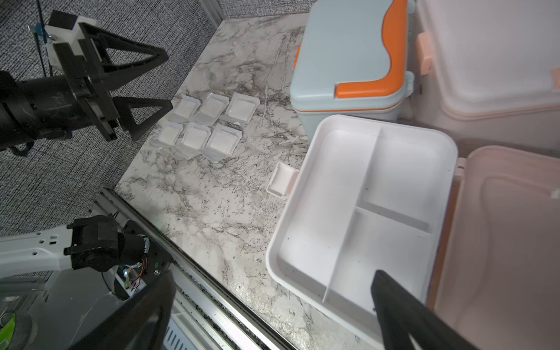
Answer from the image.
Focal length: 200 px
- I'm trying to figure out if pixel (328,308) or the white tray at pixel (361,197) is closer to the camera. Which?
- Pixel (328,308)
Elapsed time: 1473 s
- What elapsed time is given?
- The elapsed time is 1473 s.
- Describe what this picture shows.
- A marbled surface holds an open white divided container, a light blue box with an orange handle, pinkish bins and a group of small white trays, with black robot grippers reaching in from the left.
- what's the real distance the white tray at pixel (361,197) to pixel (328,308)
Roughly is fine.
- Roughly 0.12 meters
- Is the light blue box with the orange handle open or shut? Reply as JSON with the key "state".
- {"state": "shut"}
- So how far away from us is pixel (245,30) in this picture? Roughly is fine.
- Roughly 0.72 meters
